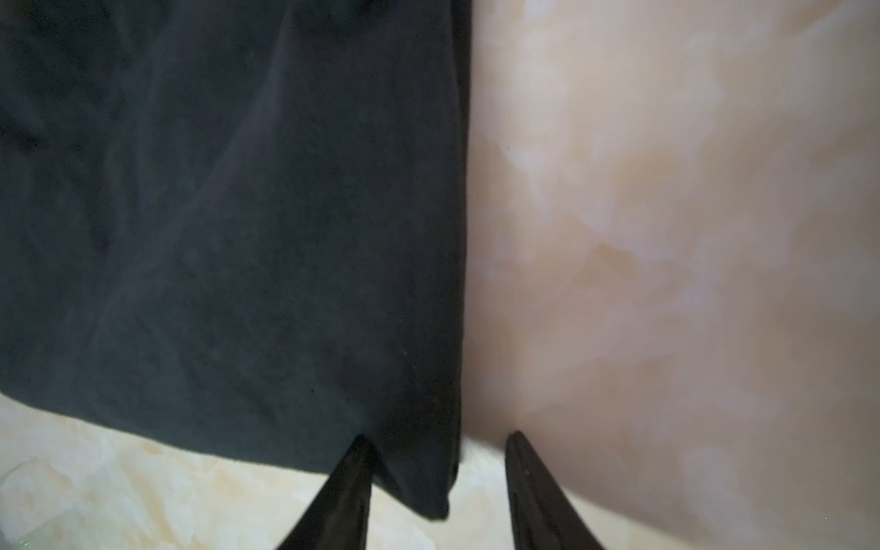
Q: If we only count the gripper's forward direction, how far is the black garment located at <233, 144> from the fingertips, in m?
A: About 0.042 metres along the axis.
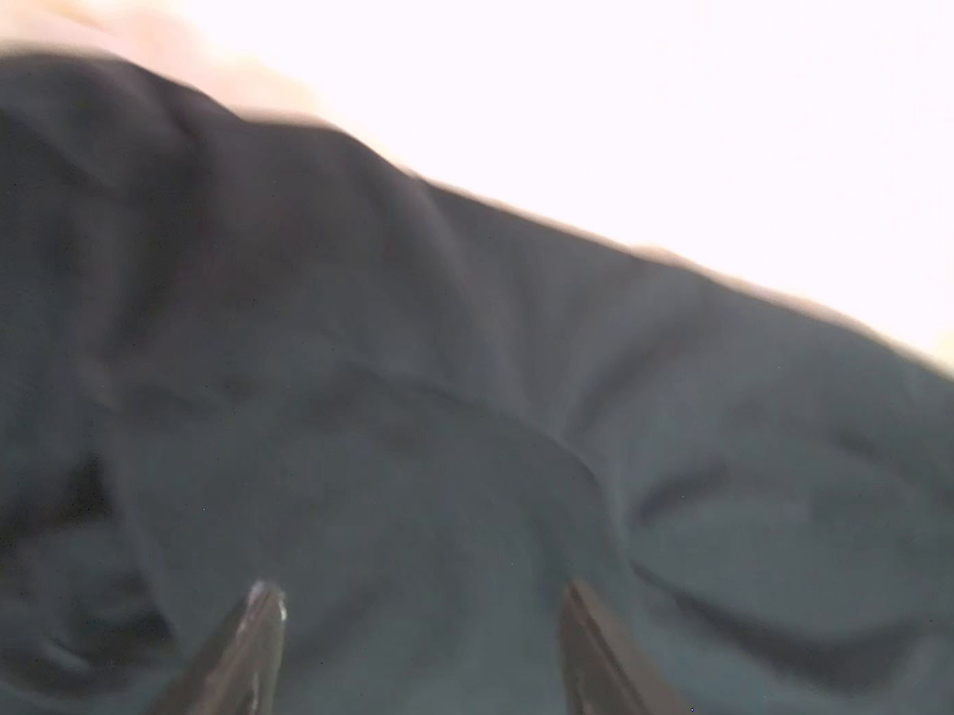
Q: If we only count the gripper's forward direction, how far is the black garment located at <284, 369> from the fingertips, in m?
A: About 0.092 metres along the axis.
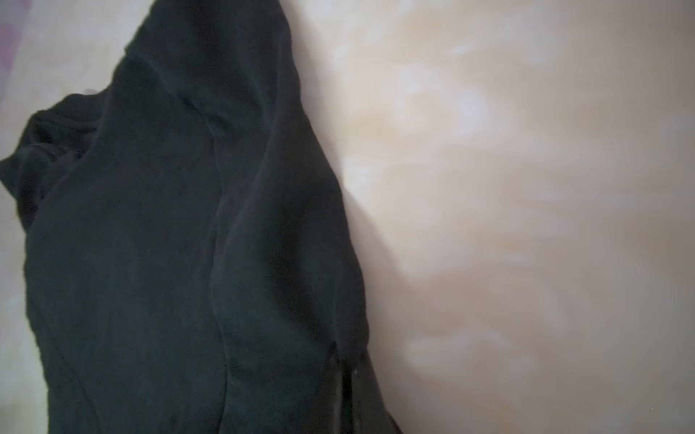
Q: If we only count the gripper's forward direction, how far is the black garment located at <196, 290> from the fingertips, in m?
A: About 0.028 metres along the axis.
